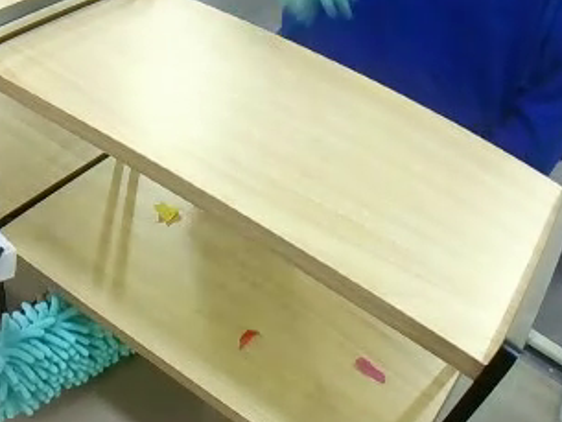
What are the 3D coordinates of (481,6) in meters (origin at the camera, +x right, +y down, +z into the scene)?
(0.220, -0.221, 0.679)

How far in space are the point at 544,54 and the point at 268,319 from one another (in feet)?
1.360

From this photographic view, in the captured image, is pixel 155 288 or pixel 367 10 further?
pixel 367 10

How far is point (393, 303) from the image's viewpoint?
1.114 ft

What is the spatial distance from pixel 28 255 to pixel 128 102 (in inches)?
7.99

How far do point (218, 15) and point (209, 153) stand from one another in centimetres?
18.9

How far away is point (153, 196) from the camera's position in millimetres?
633

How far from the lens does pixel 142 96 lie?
16.94 inches

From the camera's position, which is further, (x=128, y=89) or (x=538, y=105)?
(x=538, y=105)

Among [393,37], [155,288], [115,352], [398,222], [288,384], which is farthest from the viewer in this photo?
[393,37]

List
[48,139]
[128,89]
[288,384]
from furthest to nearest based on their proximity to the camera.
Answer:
[48,139] → [288,384] → [128,89]

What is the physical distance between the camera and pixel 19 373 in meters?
0.521

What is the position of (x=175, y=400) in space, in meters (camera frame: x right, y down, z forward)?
(-0.104, 0.192, 0.648)

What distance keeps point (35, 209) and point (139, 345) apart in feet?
0.587

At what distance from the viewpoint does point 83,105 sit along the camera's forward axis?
1.353 feet

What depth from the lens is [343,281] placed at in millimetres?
349

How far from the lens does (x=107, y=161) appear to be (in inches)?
25.79

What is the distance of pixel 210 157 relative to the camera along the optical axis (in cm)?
39.7

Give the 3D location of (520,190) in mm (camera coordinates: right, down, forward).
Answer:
(168, -17, 448)

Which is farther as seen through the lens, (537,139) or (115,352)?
(537,139)

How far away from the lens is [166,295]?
542 mm

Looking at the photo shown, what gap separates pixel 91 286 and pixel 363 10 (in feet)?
1.524
